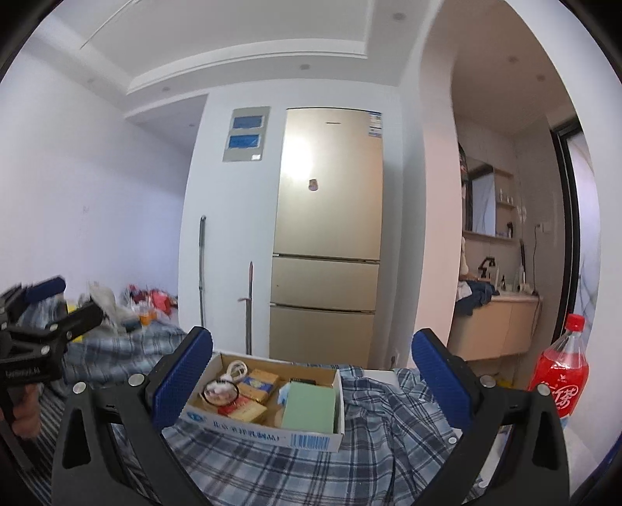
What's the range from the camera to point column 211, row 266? Around 172.2 cm.
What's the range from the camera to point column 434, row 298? Around 116.3 cm.
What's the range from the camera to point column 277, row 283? Around 116.2 cm.
